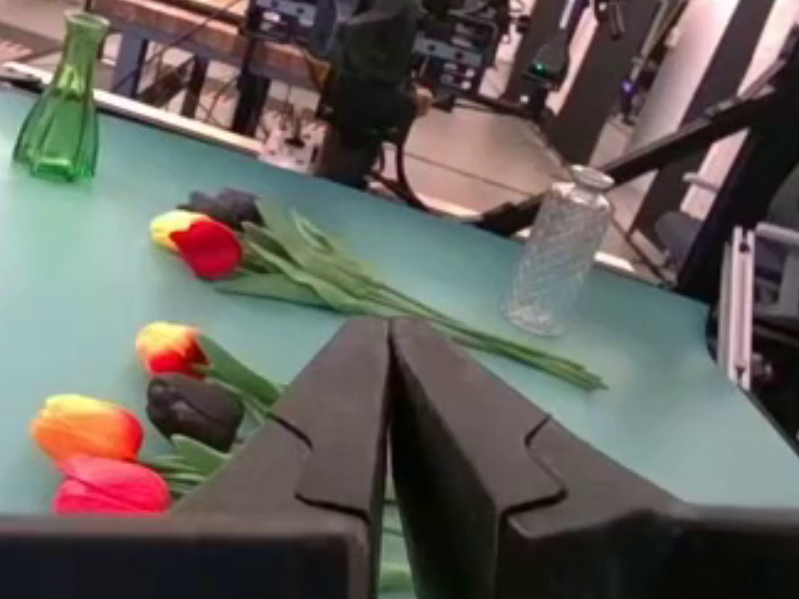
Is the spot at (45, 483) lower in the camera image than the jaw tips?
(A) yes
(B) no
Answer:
A
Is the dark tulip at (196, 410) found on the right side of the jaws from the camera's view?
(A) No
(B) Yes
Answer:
A
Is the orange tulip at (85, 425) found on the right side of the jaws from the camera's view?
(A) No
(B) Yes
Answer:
A
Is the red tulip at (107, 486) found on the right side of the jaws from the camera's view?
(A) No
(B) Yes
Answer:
A
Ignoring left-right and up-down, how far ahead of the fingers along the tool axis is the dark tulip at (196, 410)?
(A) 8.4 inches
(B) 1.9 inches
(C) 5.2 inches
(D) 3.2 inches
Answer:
A
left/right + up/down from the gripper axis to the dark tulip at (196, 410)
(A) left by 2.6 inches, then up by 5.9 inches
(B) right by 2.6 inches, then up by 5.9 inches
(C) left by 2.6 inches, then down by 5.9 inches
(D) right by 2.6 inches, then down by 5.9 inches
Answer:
C
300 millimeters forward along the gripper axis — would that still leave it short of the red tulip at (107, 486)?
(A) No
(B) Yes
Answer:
A
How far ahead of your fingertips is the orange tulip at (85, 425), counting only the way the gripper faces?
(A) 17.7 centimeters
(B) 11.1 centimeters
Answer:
A
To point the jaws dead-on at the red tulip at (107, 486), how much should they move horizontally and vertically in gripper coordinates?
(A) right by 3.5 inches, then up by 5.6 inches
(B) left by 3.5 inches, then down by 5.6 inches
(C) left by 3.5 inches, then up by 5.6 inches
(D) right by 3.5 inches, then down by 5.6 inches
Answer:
B
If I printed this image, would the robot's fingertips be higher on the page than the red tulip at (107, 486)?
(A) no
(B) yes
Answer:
B
